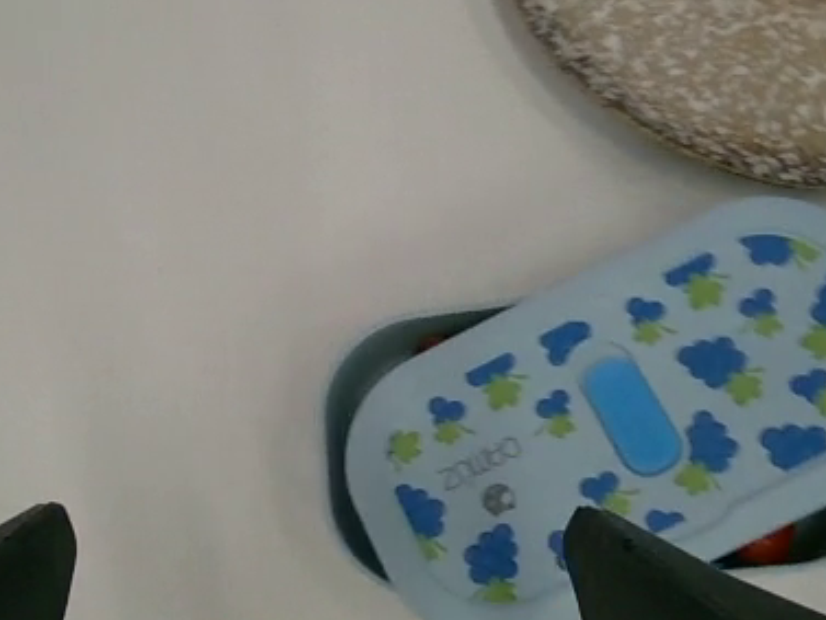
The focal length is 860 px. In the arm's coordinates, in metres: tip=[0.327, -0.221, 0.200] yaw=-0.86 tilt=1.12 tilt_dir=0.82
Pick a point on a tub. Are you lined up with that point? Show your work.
Tub: pixel (366, 362)
Where the gripper would land, going straight down: (417, 581)
Offset right in the image ≈ -0.020 m
Offset up in the image ≈ 0.081 m
Image right, in the arm's axes = (cos(yaw), sin(yaw)) = (cos(-0.86), sin(-0.86)) = (0.652, -0.758)
Image up, in the arm's axes = (-sin(yaw), cos(yaw)) = (0.758, 0.652)
Move = offset right × image right + offset up × image up = -0.020 × (0.652, -0.758) + 0.081 × (0.758, 0.652) = (0.048, 0.068) m
Target = tip + move = (0.327, -0.221) + (0.048, 0.068) = (0.375, -0.153) m
Length of the move = √(0.048² + 0.068²) = 0.083 m
Lined up (within 0.02 m)? 0.083 ≥ 0.02, so no
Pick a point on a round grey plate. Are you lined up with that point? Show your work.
Round grey plate: pixel (684, 55)
Where the gripper would land, going straight down: (417, 581)
Offset right in the image ≈ 0.105 m
Offset up in the image ≈ 0.211 m
Image right, in the arm's axes = (cos(yaw), sin(yaw)) = (cos(-0.86), sin(-0.86)) = (0.652, -0.758)
Image up, in the arm's axes = (-sin(yaw), cos(yaw)) = (0.758, 0.652)
Move = offset right × image right + offset up × image up = 0.105 × (0.652, -0.758) + 0.211 × (0.758, 0.652) = (0.228, 0.058) m
Target = tip + move = (0.327, -0.221) + (0.228, 0.058) = (0.555, -0.163) m
Length of the move = √(0.228² + 0.058²) = 0.235 m
Lined up (within 0.02 m)? 0.235 ≥ 0.02, so no
